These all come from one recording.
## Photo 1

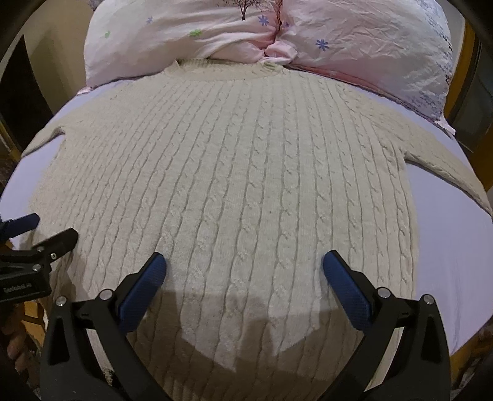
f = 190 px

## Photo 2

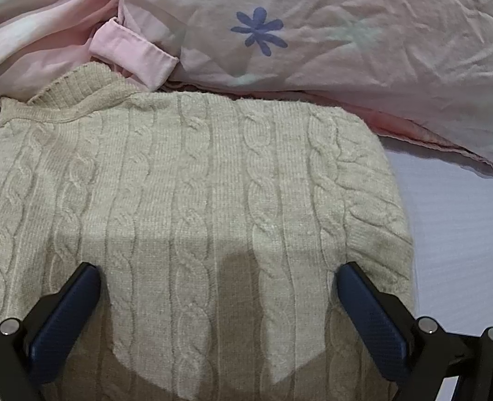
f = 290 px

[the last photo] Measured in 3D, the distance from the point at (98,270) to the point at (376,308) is 0.104 m.
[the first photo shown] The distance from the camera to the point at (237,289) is 0.096 m.
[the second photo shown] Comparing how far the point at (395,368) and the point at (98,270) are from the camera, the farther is the point at (98,270).
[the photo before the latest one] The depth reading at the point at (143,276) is 0.076 m.
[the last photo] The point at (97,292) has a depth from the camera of 0.098 m.
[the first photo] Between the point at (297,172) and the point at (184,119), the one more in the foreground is the point at (297,172).
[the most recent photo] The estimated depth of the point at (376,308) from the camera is 0.082 m.
